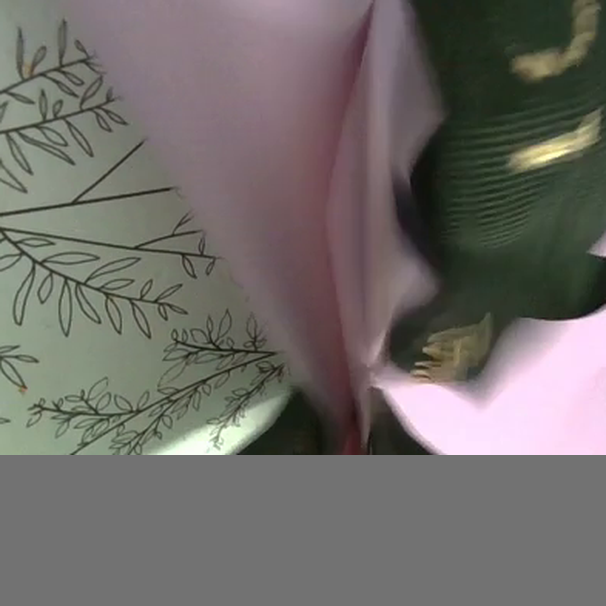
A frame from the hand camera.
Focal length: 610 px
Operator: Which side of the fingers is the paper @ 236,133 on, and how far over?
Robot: Left 1.9 cm.
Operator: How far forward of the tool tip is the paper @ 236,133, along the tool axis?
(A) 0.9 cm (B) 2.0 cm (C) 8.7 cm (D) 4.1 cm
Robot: (A) 0.9 cm
